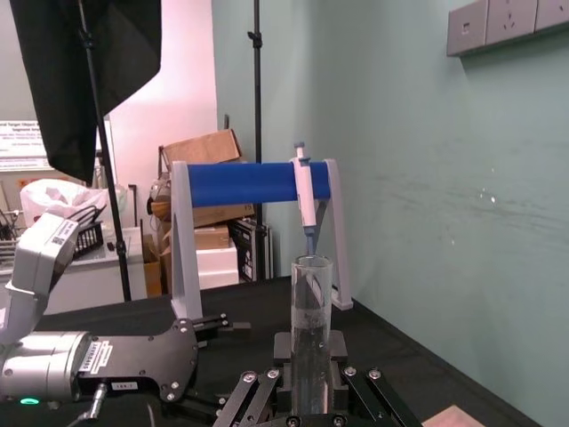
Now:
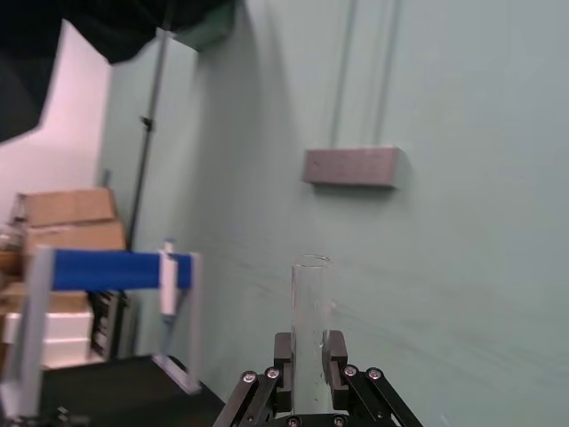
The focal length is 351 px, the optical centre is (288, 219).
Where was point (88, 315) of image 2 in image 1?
[233, 249]
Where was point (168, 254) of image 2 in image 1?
[300, 160]
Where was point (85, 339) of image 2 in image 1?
[234, 271]
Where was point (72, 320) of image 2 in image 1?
[221, 255]
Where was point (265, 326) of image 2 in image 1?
[412, 242]
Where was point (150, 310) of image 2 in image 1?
[287, 238]
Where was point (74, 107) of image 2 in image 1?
[187, 60]
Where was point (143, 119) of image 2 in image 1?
[250, 34]
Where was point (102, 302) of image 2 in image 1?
[244, 238]
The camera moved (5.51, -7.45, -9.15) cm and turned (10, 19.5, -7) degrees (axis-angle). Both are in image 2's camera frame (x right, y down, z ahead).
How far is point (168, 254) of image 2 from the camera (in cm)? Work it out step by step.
Same point in image 1: (300, 160)
Lens distortion: small
With the camera's turn undone = (300, 160) rotated by (-10, -19.5, 7) degrees = (181, 215)
Parallax in y = 215 - 254 = -39 px
Pixels from centre = 215 - 219 = -4 px
Depth = (focal length * move down - pixels from centre * move ahead) / parallax = (351 * (-7.45) - (-4) * (-9.15)) / (-39) = (-2614.95 - 36.6) / (-39) = -2651.55 / (-39) = 68.0 cm
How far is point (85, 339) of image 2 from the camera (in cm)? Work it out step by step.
Same point in image 1: (234, 271)
Lens distortion: small
With the camera's turn undone = (234, 271) rotated by (-10, -19.5, 7) degrees = (82, 331)
Parallax in y = 331 - 339 = -8 px, too small to triangulate
Depth by eye: about 159.2 cm
